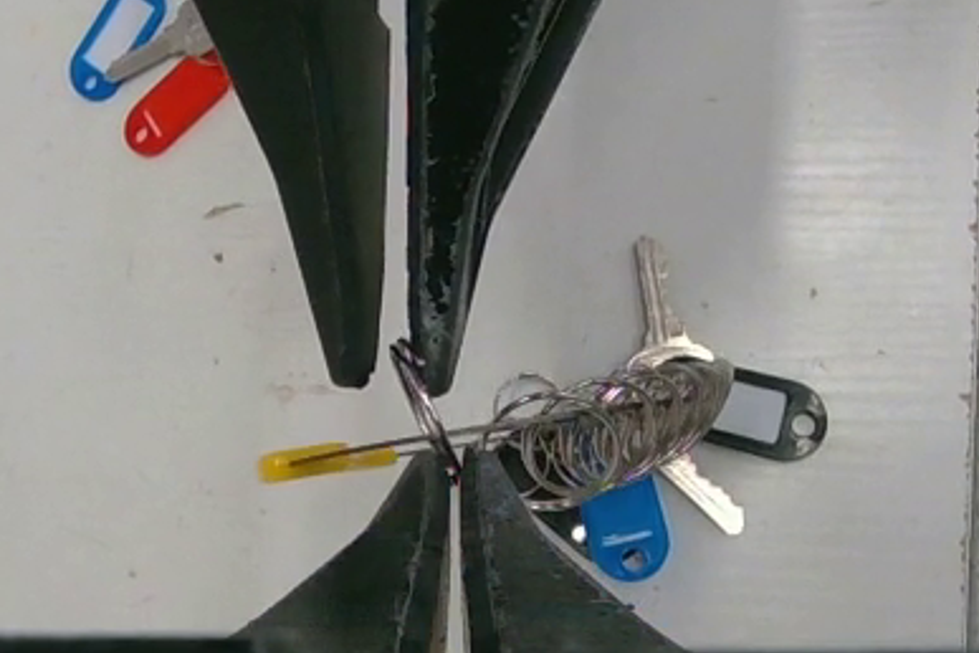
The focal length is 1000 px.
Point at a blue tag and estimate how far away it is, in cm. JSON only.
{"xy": [626, 527], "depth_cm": 27.6}
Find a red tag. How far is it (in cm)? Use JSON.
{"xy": [193, 84], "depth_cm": 34.7}
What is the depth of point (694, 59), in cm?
29.1
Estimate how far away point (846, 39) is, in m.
0.278
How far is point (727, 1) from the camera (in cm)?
29.0
